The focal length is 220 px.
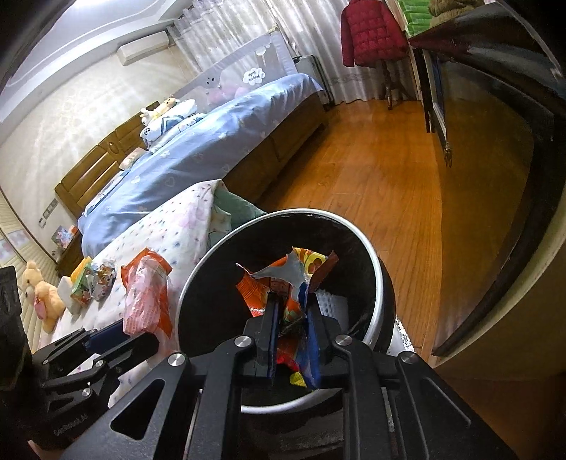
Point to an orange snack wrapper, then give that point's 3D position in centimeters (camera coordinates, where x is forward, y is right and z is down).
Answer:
[290, 276], at (11.1, 0.2, 1.7)

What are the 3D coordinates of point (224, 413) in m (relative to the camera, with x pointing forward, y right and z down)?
(0.043, -0.016, 0.045)

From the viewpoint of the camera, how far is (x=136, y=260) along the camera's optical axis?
170 mm

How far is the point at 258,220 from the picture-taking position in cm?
24.9

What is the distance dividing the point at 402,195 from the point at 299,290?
0.898 m

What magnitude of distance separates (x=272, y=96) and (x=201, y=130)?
1.691ft

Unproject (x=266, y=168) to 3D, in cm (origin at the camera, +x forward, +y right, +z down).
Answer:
(109.8, -10.8, -39.5)

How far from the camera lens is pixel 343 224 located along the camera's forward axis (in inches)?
7.56

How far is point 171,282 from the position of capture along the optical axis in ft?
0.712

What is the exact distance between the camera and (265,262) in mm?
272

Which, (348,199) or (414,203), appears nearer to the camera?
(414,203)

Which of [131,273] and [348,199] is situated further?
[348,199]

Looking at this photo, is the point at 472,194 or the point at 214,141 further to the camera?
the point at 214,141

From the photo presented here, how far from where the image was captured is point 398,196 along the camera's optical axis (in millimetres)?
832

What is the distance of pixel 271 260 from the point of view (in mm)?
272

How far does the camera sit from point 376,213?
0.821 metres

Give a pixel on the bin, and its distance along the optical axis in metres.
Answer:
(368,247), 0.164 metres

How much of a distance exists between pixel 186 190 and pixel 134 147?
2.553 meters

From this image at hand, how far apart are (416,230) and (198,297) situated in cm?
74.2
